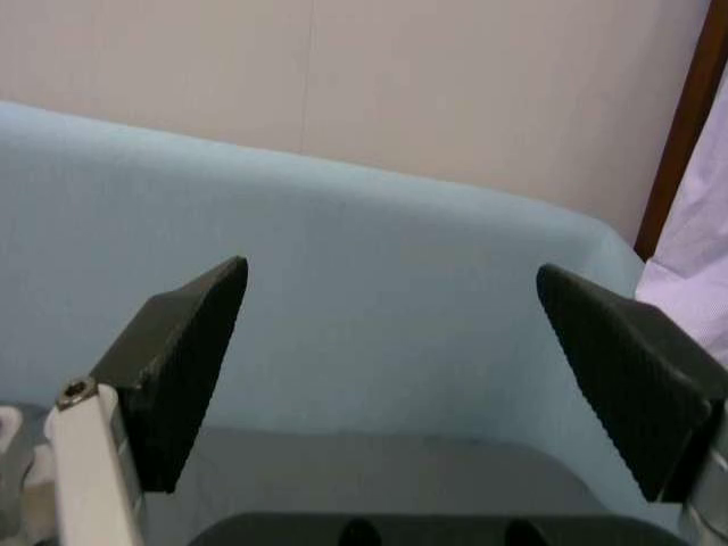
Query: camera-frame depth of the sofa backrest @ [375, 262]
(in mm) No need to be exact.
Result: Around 587 millimetres.
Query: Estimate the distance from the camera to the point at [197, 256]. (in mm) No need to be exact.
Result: Around 547 millimetres.
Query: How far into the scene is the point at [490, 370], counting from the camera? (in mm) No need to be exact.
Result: Around 662 millimetres.
